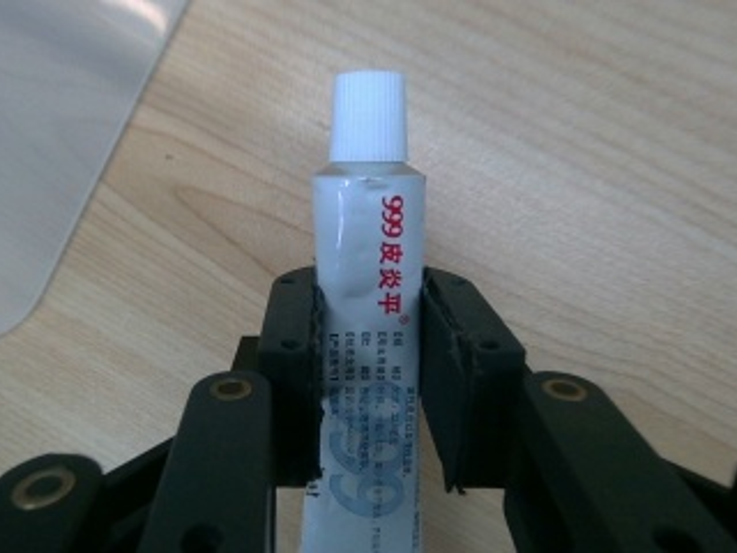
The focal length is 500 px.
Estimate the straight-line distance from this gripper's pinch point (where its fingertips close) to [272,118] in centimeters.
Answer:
5.9

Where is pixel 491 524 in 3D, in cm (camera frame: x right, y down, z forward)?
(3.3, 6.8, 14.0)

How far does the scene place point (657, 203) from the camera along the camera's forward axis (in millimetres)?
133

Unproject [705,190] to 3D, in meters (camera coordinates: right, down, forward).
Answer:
(0.085, -0.022, 0.133)

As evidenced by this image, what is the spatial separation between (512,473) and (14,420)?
0.143m

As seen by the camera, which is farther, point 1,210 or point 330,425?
point 1,210

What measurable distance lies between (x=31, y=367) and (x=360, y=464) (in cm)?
11.0

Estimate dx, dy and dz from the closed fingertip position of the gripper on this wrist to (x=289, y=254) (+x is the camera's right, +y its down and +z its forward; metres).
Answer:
(-0.021, -0.012, 0.023)

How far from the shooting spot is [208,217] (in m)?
0.135

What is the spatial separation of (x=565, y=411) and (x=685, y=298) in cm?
8.7

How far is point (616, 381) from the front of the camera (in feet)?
0.449

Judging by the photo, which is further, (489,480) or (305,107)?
(305,107)

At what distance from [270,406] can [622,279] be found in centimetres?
10.5

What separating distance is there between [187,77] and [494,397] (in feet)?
0.375

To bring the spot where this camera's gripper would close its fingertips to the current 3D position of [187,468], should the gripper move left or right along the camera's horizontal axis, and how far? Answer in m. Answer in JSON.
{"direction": "left", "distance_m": 0.019}

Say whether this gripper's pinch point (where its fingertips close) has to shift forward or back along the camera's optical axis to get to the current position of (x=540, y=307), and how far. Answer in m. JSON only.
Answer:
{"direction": "forward", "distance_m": 0.023}

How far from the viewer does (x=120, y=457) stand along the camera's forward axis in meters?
0.141

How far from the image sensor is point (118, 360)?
13.9 centimetres

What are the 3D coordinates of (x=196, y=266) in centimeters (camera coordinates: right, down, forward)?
(-4.8, -0.3, 13.6)

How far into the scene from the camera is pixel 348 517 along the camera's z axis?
0.295ft

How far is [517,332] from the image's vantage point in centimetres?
13.6

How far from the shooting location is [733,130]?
132 mm

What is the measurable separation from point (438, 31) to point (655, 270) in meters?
0.083

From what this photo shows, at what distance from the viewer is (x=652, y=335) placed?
136 mm

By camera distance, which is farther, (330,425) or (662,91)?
(662,91)
